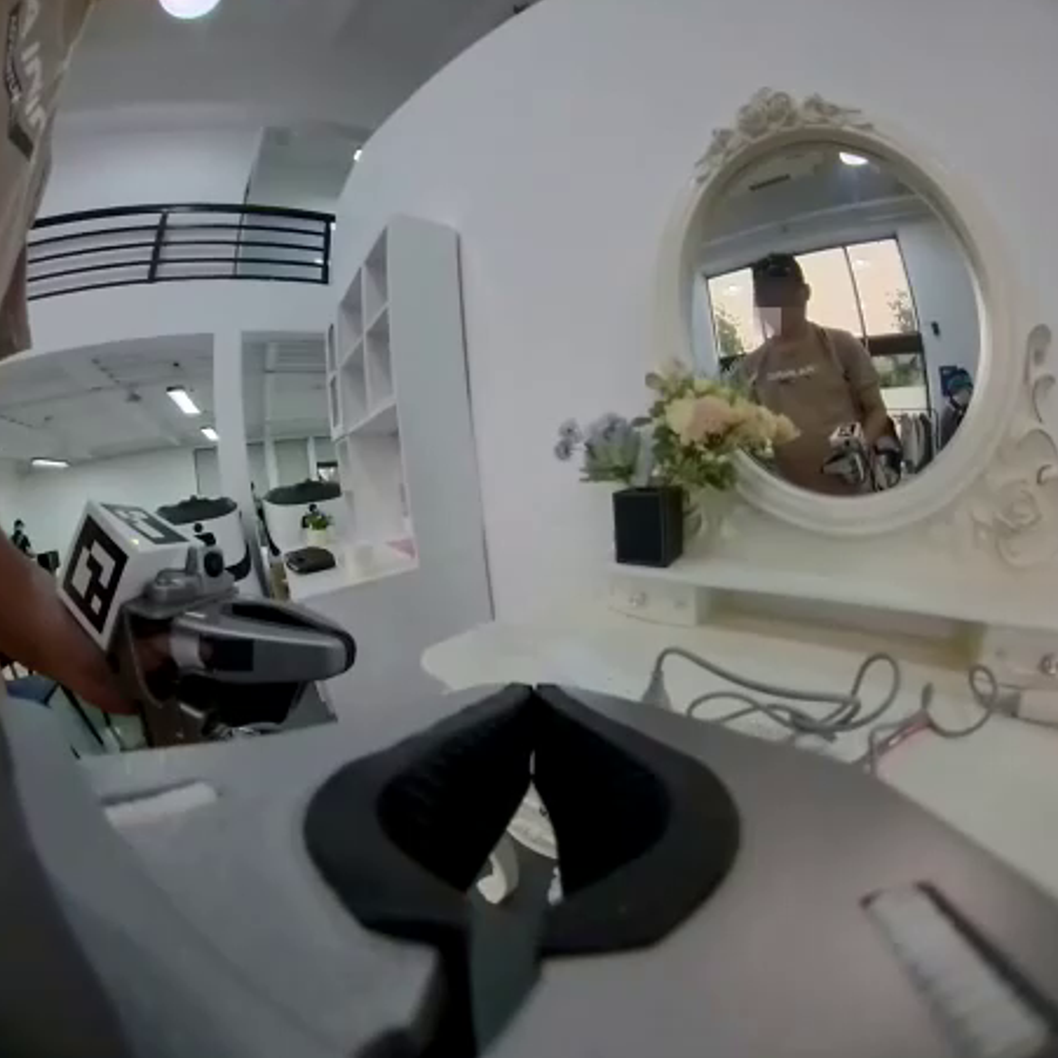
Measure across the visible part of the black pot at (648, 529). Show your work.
True size ≈ 13.0 cm
Edge pixels: (648, 484), (648, 566)
Apparent size = 566 − 484 = 82 px
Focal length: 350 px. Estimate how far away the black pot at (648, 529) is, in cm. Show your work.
Depth = focal length × true size ÷ apparent size = 350 × 13.0 ÷ 82 = 55.5 cm
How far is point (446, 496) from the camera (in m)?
1.132
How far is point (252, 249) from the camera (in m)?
2.185
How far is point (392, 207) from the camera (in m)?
1.502
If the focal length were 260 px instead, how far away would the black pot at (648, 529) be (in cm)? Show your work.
Depth = focal length × true size ÷ apparent size = 260 × 13.0 ÷ 82 = 41.2 cm
